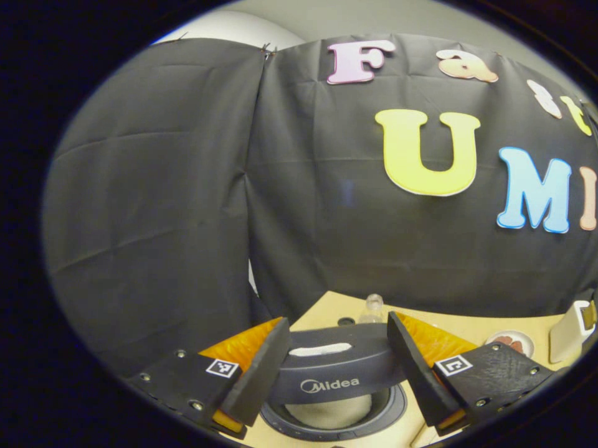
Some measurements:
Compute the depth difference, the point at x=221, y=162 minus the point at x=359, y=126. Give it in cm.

The distance from the camera to the point at x=221, y=162 exceeds that to the point at x=359, y=126 by 14.5 cm.

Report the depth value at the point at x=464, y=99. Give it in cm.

The estimated depth of the point at x=464, y=99 from the camera is 33.8 cm.

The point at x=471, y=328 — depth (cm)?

The camera is separated from the point at x=471, y=328 by 36.9 cm.

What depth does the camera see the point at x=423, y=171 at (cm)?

The distance between the lens and the point at x=423, y=171 is 48.8 cm.

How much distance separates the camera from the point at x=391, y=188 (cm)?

The distance from the camera to the point at x=391, y=188 is 54.3 cm.

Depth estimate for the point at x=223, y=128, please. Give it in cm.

The point at x=223, y=128 appears at a camera distance of 67.2 cm.

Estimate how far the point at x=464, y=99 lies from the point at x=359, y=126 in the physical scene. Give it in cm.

The 3D distance between the point at x=359, y=126 and the point at x=464, y=99 comes to 39.2 cm.

